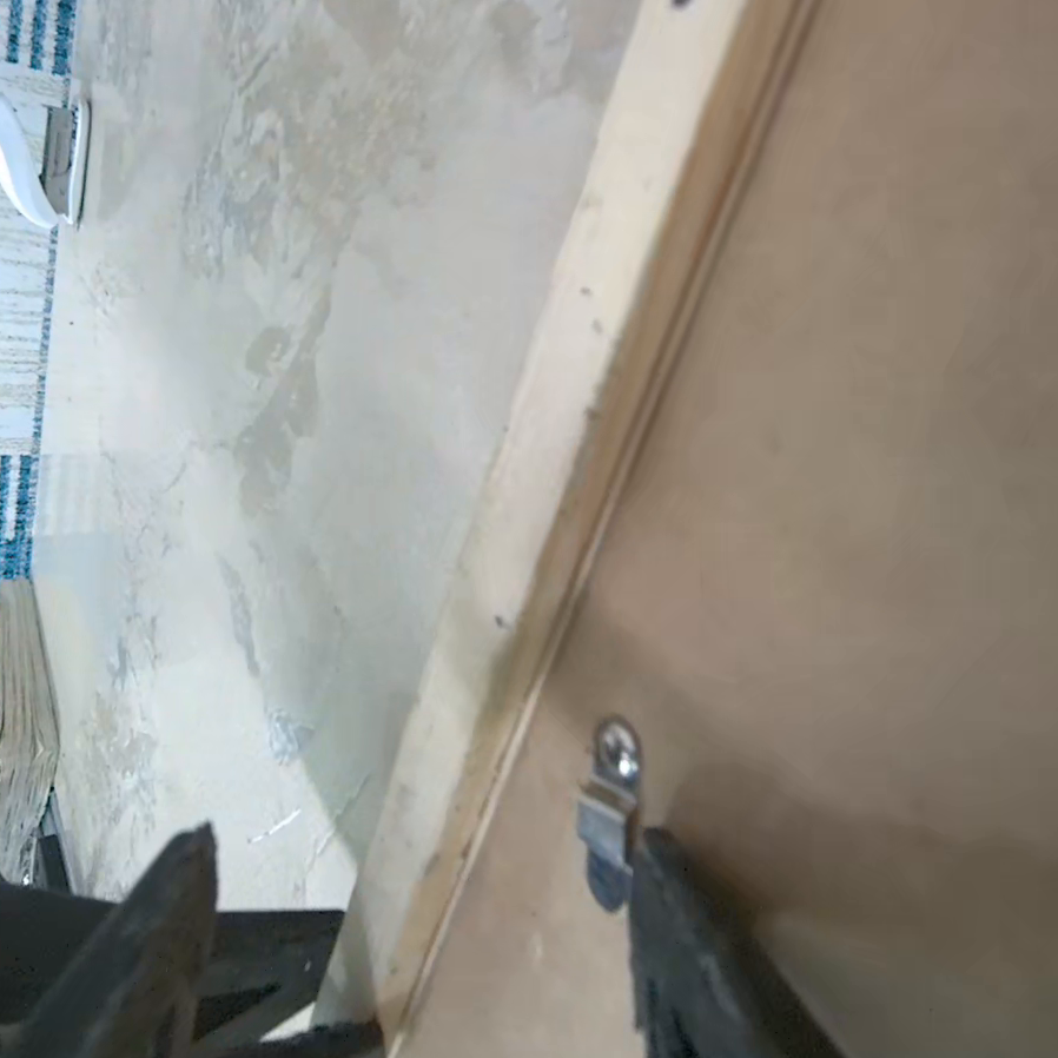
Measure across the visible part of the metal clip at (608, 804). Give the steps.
Physical span ≈ 2.5 cm
Edge pixels: (597, 903), (619, 718)
Span in the image = sqrt((619 - 597)^2 + (903 - 718)^2) = 186 px
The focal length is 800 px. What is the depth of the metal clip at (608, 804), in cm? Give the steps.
Depth = focal length * physical span / span in the image = 800 * 2.5 / 186 = 10.8 cm
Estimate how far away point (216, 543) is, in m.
0.256
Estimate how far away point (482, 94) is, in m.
0.145
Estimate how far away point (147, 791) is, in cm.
31.6
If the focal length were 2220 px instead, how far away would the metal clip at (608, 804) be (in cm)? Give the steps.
Depth = focal length * physical span / span in the image = 2220 * 2.5 / 186 = 29.8 cm
